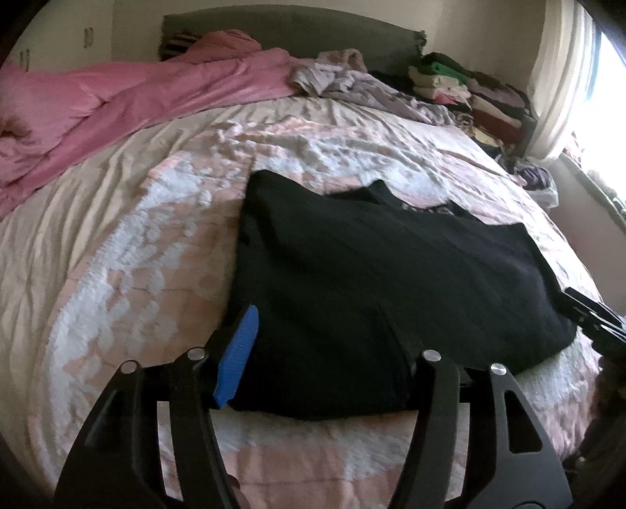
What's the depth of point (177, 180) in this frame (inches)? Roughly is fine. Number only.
11

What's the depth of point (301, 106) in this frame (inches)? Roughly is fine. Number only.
25

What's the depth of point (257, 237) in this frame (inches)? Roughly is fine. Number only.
7

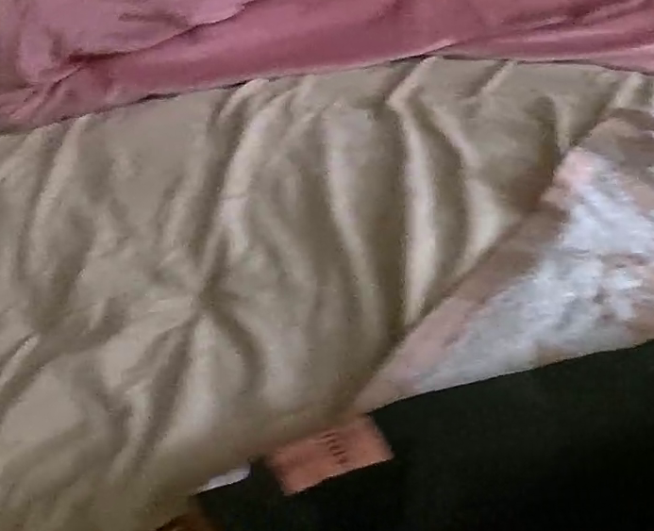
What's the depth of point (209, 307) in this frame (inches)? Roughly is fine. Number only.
12

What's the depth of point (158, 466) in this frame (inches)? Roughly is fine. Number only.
9

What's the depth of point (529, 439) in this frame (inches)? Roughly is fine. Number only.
8

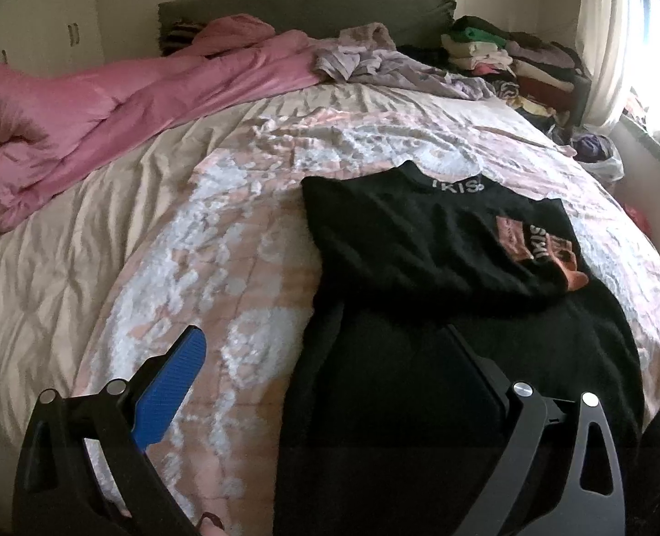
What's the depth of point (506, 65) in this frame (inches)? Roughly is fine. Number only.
43

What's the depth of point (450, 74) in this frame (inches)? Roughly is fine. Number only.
32

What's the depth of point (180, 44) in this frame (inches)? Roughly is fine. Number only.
47

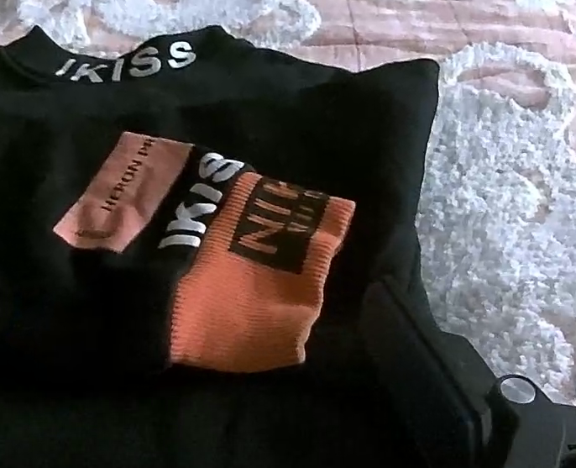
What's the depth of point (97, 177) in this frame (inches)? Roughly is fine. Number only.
9

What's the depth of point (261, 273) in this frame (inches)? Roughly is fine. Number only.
8

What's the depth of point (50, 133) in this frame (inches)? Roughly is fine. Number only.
10

